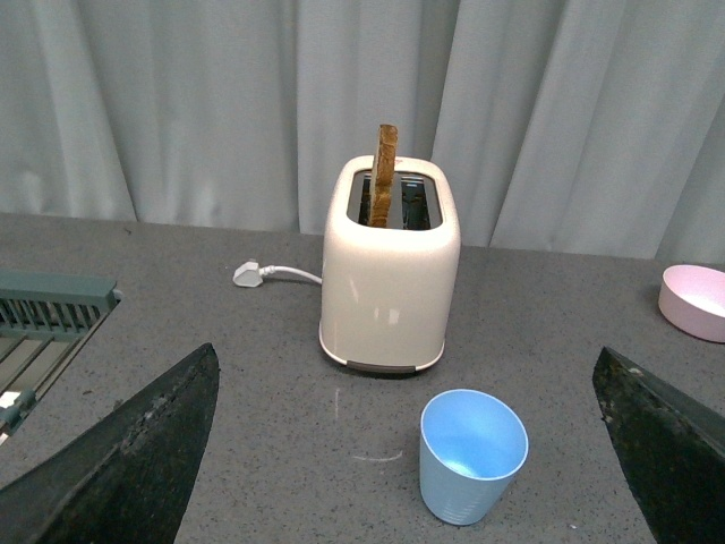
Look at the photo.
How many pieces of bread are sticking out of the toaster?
One.

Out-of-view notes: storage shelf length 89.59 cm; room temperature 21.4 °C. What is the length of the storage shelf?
The storage shelf is 89.59 cm long.

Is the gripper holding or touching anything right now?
No, nothing.

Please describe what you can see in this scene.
A cream toaster with a piece of bread sticking out of its top stands on a dark grey surface, with its white plug lying beside it. A light blue cup is in front of it, a pink round container is at the right edge, and part of a grey-green rack shows at the left. Pale grey curtains hang behind, and two dark gripper fingers reach in from the lower sides.

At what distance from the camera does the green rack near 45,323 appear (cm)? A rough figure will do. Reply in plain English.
The camera depth at the green rack near 45,323 is 59 centimetres.

